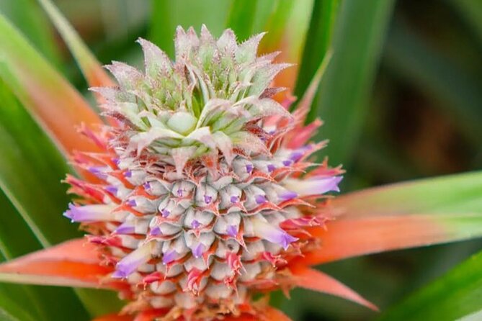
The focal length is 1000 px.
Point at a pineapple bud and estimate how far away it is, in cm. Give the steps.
Pixel: (199, 177)
Edge pixels: (194, 311), (203, 26)
Apparent size = √((203 - 194)² + (311 - 26)²) = 285 px
True size ≈ 7.7 cm
Distance = focal length × true size / apparent size = 1000 × 7.7 / 285 = 27.0 cm
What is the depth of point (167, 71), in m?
0.261
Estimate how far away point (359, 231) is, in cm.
29.0
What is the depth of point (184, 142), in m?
0.258
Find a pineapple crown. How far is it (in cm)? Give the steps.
Pixel: (196, 97)
Edge pixels: (106, 111), (281, 88)
Apparent size = √((281 - 106)² + (111 - 88)²) = 177 px
True size ≈ 4.6 cm
Distance = focal length × true size / apparent size = 1000 × 4.6 / 177 = 26.0 cm
